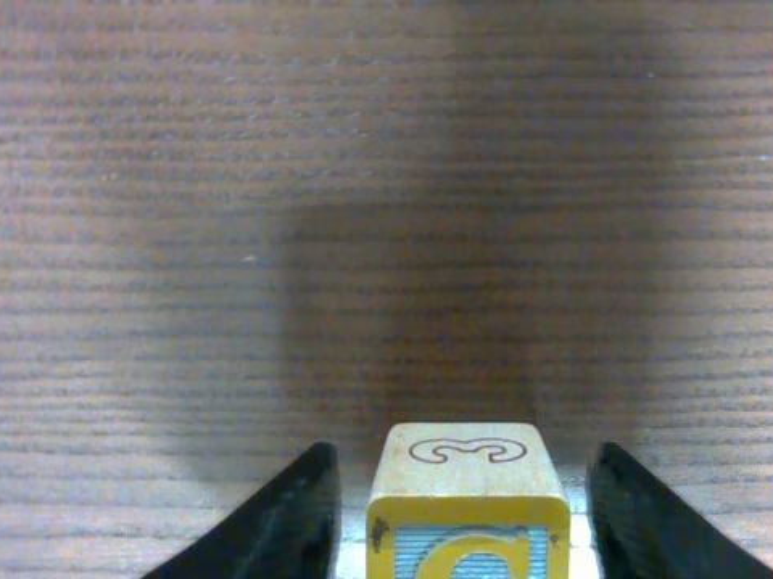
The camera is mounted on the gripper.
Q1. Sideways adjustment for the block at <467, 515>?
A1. 0.2 cm to the right

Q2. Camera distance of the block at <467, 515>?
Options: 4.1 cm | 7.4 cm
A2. 7.4 cm

